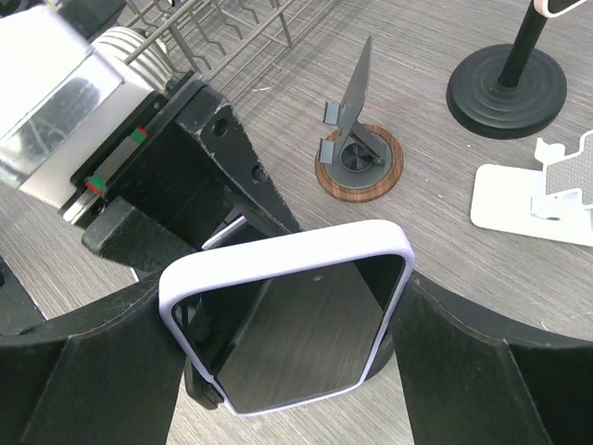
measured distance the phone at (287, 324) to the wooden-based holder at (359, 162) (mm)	278
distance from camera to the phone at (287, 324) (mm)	121
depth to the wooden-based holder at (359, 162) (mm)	374
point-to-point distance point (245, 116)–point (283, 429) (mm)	342
